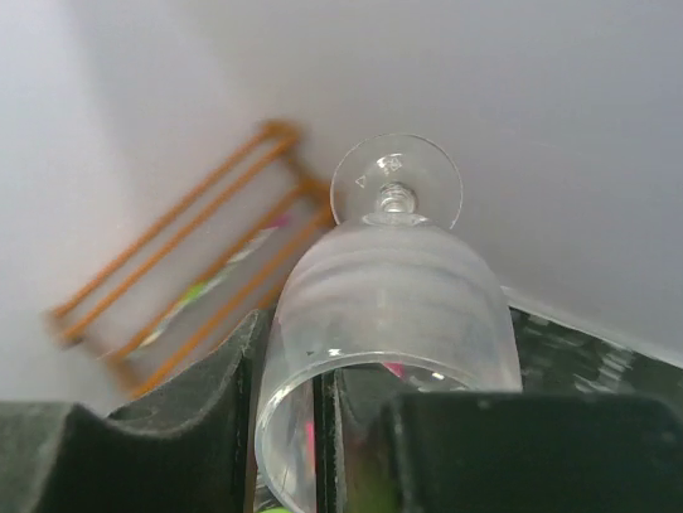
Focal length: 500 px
Question: Between point (198,231) and point (576,291), which is further from where the shot was taken?
Answer: point (198,231)

Question: i need the depth for point (645,204)
Report lengths in mm. Leave out the unit.
Answer: 491

Question: In terms of depth, which comes first from the camera: point (262,58) or point (630,73)?
Answer: point (630,73)

Question: So how far away from us is point (221,53) in this picture in mm? Leave out the unit.
Answer: 799

Question: Depth of point (362,129) from the viewer in mm? Leave out the unit.
Answer: 703

